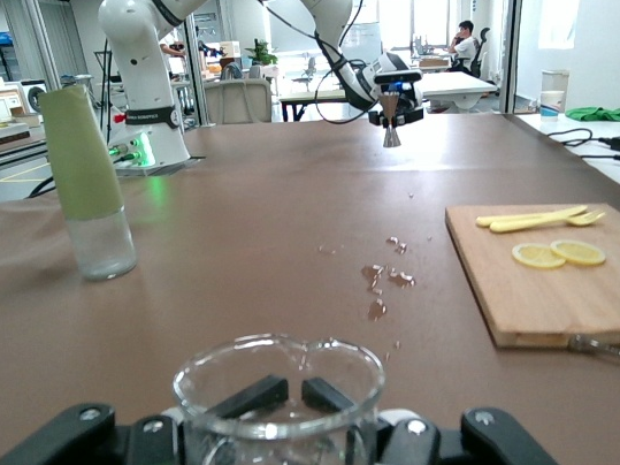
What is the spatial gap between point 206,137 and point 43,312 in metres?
1.094

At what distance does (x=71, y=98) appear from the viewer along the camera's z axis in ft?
1.672

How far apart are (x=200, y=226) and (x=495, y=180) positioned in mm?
552

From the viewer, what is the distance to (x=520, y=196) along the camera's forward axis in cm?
74.5

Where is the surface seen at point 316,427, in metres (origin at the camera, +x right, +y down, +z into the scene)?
(0.002, 0.050, 0.114)

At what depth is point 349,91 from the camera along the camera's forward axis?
3.692 ft

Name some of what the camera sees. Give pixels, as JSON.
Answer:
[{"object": "cup", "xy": [278, 402]}]

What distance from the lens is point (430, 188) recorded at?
82.4cm

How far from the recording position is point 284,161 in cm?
111.2

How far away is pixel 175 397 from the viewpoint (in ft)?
0.378

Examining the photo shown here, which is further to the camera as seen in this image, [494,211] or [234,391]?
[494,211]

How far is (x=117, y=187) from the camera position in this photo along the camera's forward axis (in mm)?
575

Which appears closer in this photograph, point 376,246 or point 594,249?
point 594,249

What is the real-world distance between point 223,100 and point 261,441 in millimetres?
2712

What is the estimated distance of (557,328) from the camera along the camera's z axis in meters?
0.378

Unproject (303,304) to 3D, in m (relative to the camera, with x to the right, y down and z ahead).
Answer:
(-0.007, 0.077, 0.483)

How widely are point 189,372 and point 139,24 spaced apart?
3.242 ft

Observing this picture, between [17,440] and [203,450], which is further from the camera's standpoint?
[17,440]
